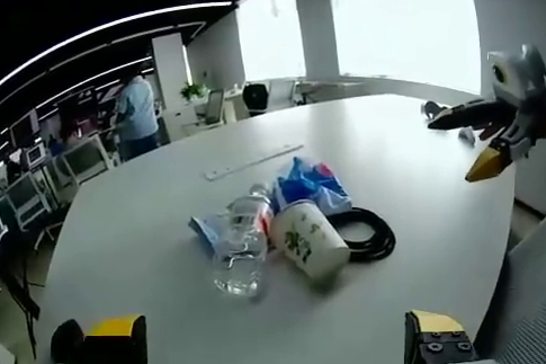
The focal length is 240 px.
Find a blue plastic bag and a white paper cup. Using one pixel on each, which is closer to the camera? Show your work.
Blue plastic bag: at (306, 182), depth ≈ 34.7 cm
White paper cup: at (302, 232), depth ≈ 25.8 cm
Compare the depths: 25.8 < 34.7
Closer: white paper cup
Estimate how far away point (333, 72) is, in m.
2.513
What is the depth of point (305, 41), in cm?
256.1
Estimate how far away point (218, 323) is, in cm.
23.7
